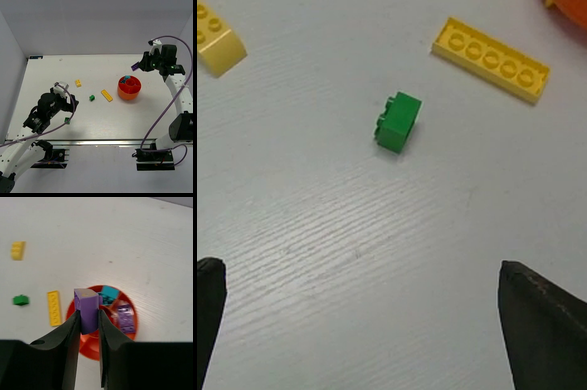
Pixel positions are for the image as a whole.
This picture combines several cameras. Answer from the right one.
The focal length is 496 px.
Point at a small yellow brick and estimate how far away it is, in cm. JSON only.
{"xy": [206, 35], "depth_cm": 37.0}
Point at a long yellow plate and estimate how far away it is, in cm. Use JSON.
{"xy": [489, 58], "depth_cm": 40.6}
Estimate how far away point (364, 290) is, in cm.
34.4
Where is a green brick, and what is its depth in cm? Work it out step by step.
Position in the image: (396, 121)
Opposite edges: (384, 147), (408, 96)
Size in pixels = sqrt((408 - 384)^2 + (147 - 96)^2) = 56 px
True size: about 4.1 cm
Depth = focal length * true size / size in pixels = 496 * 4.1 / 56 = 36.3 cm
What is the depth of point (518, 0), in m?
0.436
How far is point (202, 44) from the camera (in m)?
0.368
